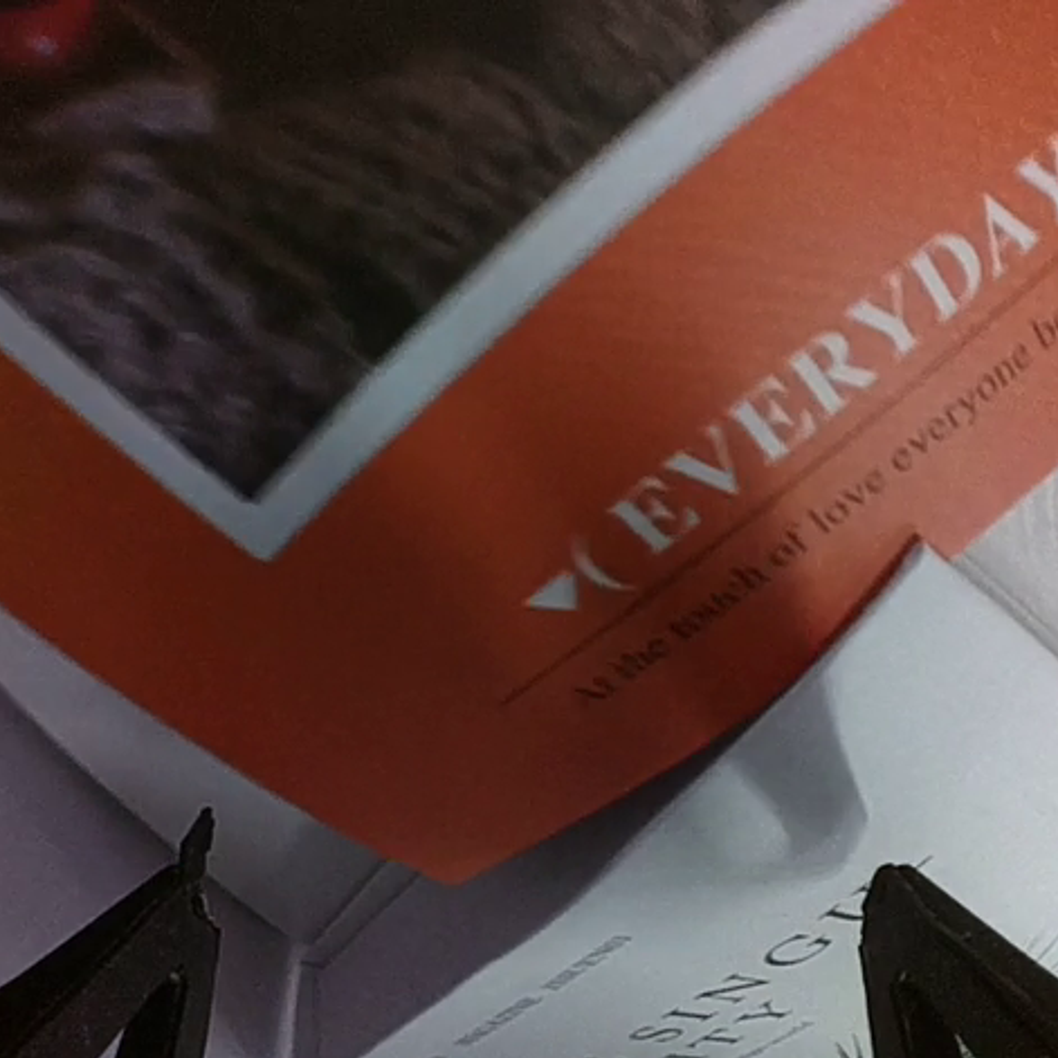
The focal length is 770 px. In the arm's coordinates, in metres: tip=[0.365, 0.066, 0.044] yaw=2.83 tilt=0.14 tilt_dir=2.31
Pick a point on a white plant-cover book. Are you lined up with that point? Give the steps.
White plant-cover book: at (679, 944)
Going straight down, the gripper lands at: (538, 884)
Error right in the picture ~ 0.022 m
Error up in the picture ~ -0.019 m
Picture right, in the arm's axes = (cos(yaw), sin(yaw)) = (cos(2.83), sin(2.83)) = (-0.952, 0.307)
Picture up, in the arm's axes = (-sin(yaw), cos(yaw)) = (-0.307, -0.952)
Move = error right * picture right + error up * picture up = 0.022 * (-0.952, 0.307) + (-0.019) * (-0.307, -0.952) = (-0.015, 0.025) m
Target = tip + move = (0.365, 0.066) + (-0.015, 0.025) = (0.350, 0.091) m
Length of the move = sqrt((-0.015)**2 + 0.025**2) = 0.029 m
Lined up (within 0.02 m)? 0.029 >= 0.02, so no
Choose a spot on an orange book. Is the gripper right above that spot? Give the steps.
Orange book: at (448, 414)
Going straight down, the gripper lands at: (538, 884)
Error right in the picture ~ -0.006 m
Error up in the picture ~ 0.068 m
Picture right, in the arm's axes = (cos(yaw), sin(yaw)) = (cos(2.83), sin(2.83)) = (-0.952, 0.307)
Picture up, in the arm's axes = (-sin(yaw), cos(yaw)) = (-0.307, -0.952)
Move = error right * picture right + error up * picture up = -0.006 * (-0.952, 0.307) + 0.068 * (-0.307, -0.952) = (-0.015, -0.067) m
Target = tip + move = (0.365, 0.066) + (-0.015, -0.067) = (0.350, -0.001) m
Length of the move = sqrt((-0.015)**2 + (-0.067)**2) = 0.069 m
Lined up (within 0.02 m)? 0.069 >= 0.02, so no
